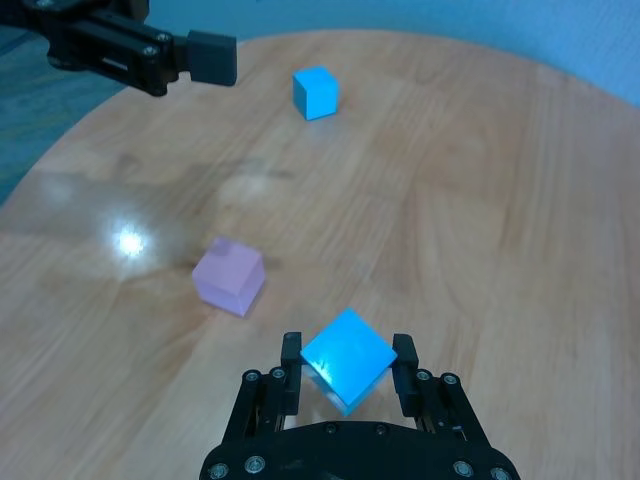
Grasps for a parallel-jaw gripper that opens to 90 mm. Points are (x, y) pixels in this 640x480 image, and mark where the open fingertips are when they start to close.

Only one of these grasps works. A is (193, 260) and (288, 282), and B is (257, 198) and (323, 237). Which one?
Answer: A

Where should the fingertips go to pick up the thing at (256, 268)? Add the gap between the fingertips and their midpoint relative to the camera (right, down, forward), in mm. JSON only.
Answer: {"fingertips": [[194, 256], [273, 313]], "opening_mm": 67, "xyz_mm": [-55, 26, 246]}

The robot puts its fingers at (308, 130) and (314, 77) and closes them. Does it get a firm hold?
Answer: Yes

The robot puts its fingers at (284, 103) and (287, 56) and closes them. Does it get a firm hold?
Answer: No

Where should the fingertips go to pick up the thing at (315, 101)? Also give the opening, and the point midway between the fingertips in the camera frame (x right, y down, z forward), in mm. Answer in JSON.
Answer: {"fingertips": [[287, 108], [340, 95]], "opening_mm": 53, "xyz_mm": [-5, -129, 362]}

